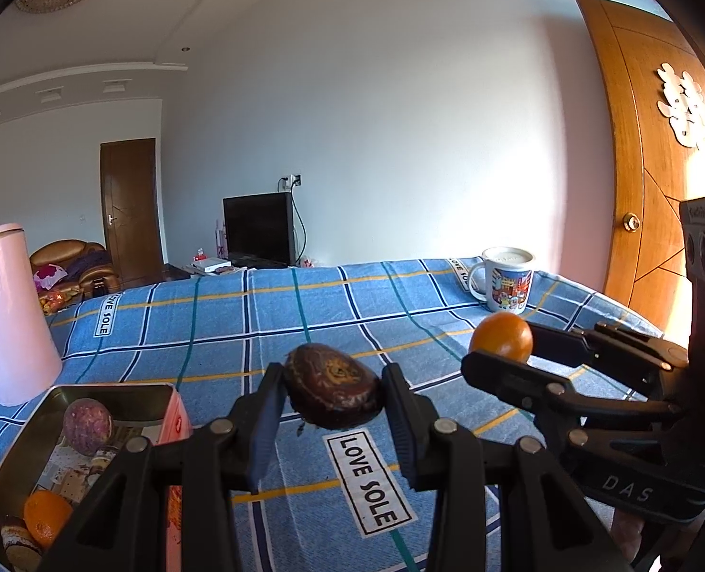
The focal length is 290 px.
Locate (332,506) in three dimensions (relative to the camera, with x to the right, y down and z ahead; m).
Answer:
(-0.010, 0.141, 0.147)

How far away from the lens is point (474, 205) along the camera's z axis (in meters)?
1.14

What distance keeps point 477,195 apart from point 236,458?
126.6 cm

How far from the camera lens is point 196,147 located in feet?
8.30

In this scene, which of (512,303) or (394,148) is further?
(394,148)

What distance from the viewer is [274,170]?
1.84 m

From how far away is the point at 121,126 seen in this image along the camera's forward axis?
2.69 m

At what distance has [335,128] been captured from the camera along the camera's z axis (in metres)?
1.46

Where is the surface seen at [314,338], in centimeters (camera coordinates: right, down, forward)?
(-4.8, 6.7, 36.8)

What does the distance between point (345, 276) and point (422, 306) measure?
0.434 ft

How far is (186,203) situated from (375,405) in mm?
3577

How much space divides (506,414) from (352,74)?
1.66 meters

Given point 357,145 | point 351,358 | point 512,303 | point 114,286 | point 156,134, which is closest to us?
point 351,358

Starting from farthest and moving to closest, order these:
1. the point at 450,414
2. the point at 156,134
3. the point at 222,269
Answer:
the point at 156,134
the point at 222,269
the point at 450,414

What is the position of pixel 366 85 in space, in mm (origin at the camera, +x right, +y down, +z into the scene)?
(90, -1052, 1262)

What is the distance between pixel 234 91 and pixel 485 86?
202.2 cm

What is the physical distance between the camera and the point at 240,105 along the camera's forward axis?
1926 millimetres

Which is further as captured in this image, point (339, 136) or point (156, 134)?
point (156, 134)

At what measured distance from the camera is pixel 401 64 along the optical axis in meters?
1.11

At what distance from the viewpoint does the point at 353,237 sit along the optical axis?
1581 millimetres

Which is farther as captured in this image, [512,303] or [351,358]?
[512,303]

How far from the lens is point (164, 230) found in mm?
3671

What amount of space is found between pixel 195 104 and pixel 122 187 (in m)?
1.74
